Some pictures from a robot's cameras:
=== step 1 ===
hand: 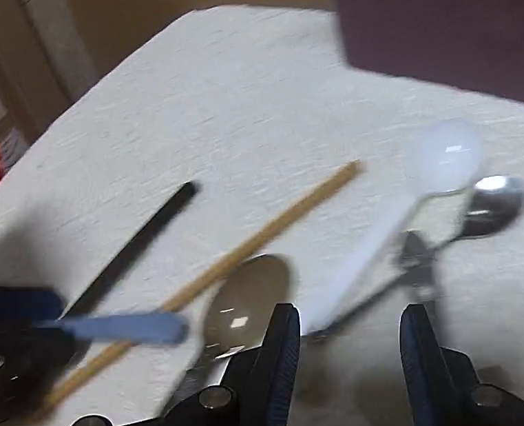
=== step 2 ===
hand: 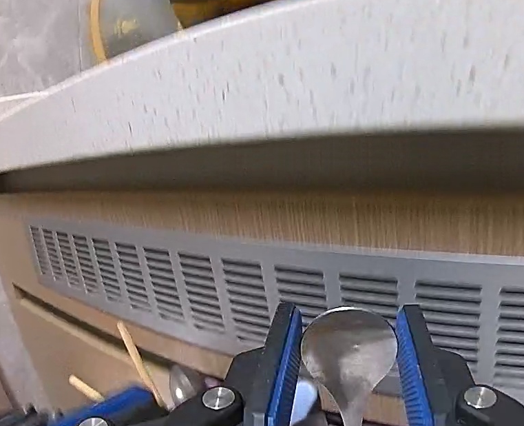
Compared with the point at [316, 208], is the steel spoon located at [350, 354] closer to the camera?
yes
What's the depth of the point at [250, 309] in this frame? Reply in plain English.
Roughly 238 millimeters from the viewpoint.
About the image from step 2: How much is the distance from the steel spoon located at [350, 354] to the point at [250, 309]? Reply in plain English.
The distance is about 123 millimeters.
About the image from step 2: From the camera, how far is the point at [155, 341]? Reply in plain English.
315 millimeters, roughly.
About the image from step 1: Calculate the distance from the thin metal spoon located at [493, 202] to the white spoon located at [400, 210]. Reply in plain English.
It comes to 42 millimeters.
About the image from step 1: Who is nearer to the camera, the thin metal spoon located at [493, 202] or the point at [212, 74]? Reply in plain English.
Going with the thin metal spoon located at [493, 202].
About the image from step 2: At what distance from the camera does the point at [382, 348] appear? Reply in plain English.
Maybe 120 millimeters.
